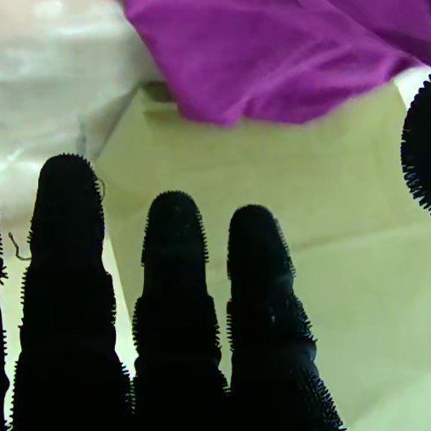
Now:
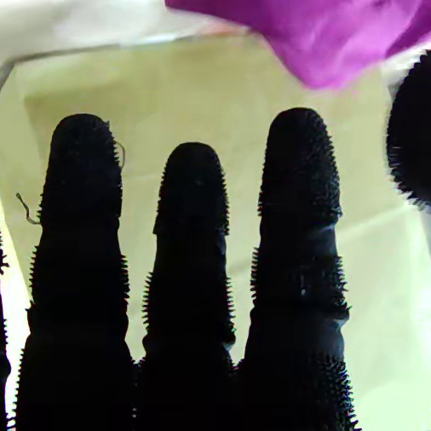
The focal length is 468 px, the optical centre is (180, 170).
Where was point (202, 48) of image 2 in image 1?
hidden
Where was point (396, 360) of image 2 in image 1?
out of view
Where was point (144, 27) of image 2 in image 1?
hidden
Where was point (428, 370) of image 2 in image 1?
out of view
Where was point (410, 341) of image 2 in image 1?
out of view
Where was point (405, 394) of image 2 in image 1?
out of view
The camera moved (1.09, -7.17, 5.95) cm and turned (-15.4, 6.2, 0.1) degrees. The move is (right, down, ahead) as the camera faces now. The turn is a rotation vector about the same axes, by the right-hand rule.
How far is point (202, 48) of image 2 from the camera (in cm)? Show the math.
In image 1: hidden, so can't triangulate
Depth ≈ 21.7 cm
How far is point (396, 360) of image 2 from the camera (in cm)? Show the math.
In image 1: out of view, so can't triangulate
Depth ≈ 24.9 cm
